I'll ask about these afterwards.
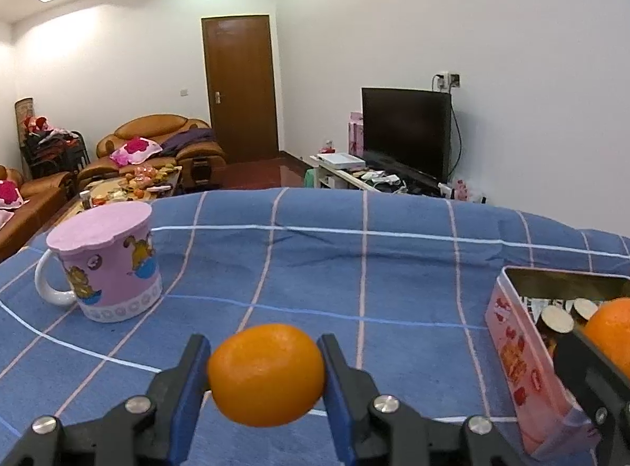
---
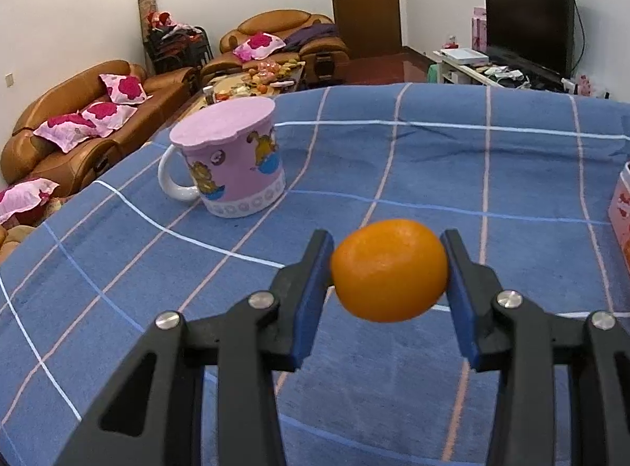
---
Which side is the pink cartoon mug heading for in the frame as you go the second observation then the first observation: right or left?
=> left
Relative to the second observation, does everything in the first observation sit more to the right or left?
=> left
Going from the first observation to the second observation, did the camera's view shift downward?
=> yes
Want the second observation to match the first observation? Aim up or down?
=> up
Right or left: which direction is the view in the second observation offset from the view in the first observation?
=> left
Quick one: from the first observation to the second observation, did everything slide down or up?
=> up
